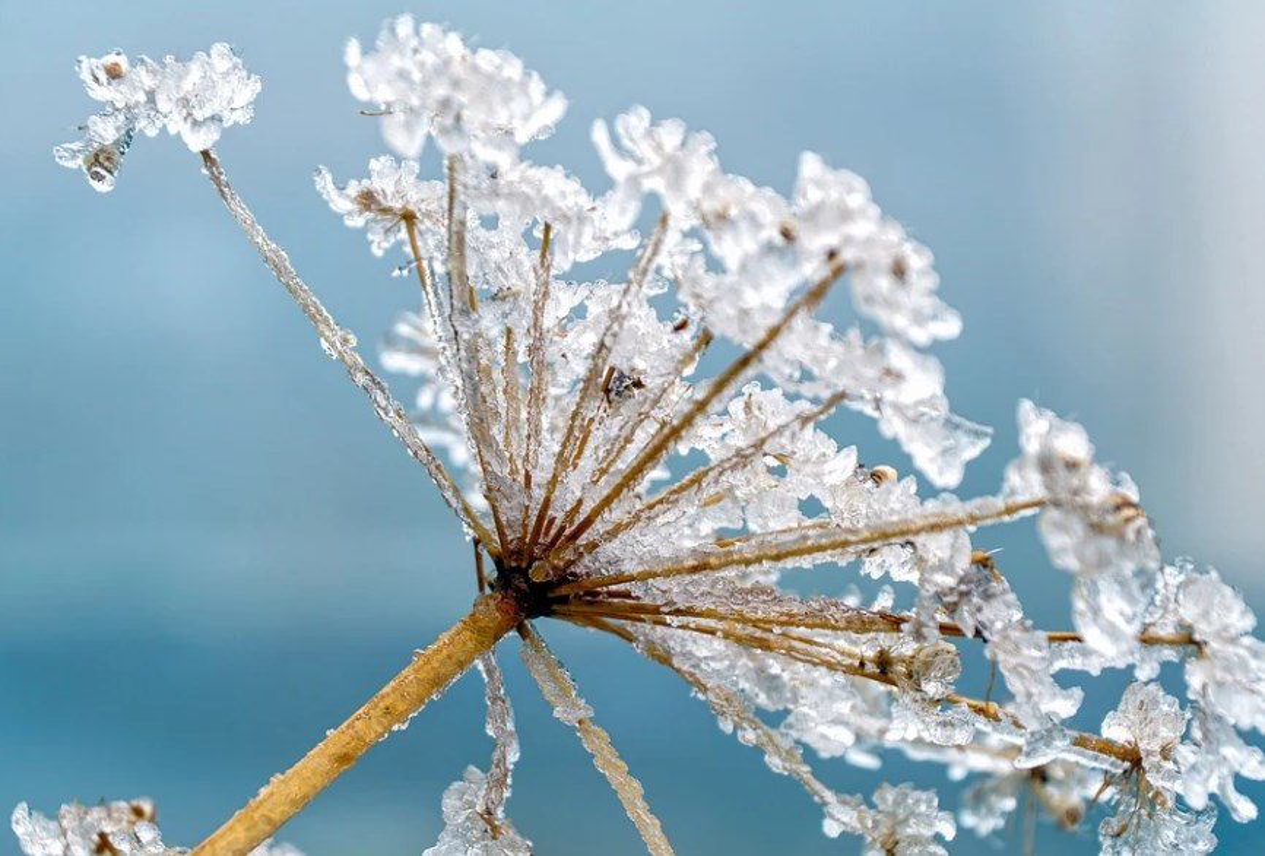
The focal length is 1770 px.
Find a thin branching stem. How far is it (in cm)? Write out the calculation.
Location: (818, 542)
Edges: (555, 590), (1046, 503)
Apparent size = √((1046 − 555)² + (590 − 503)²) = 499 px
Physical size ≈ 3.2 cm
Depth = focal length × physical size / apparent size = 1770 × 3.2 / 499 = 11.4 cm
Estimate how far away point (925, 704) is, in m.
0.12
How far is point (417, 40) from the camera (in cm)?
11.4
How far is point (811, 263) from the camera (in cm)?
10.2
